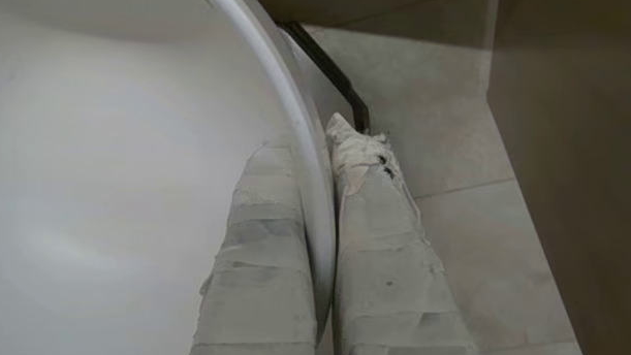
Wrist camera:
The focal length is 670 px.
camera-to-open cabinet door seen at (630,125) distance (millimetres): 391
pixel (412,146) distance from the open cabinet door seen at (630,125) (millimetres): 831
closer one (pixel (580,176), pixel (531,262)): pixel (580,176)
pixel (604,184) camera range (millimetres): 431
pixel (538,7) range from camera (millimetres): 721
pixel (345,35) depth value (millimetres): 1183
